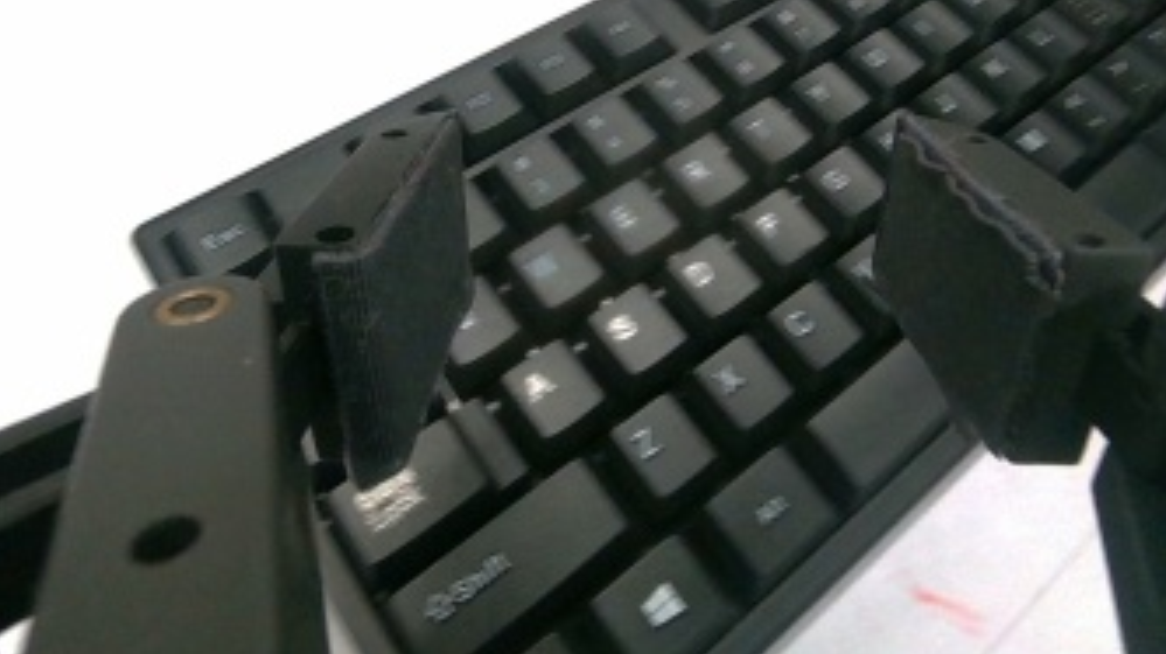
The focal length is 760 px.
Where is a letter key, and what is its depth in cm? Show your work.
Position in the image: (635, 330)
Edge pixels: (614, 299), (658, 357)
Apparent span = √((658 − 614)² + (357 − 299)²) = 73 px
Actual span ≈ 1.4 cm
Distance = focal length × actual span / apparent span = 760 × 1.4 / 73 = 14.6 cm
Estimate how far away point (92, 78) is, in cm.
18.0
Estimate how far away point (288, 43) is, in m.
0.19
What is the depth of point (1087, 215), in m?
0.08
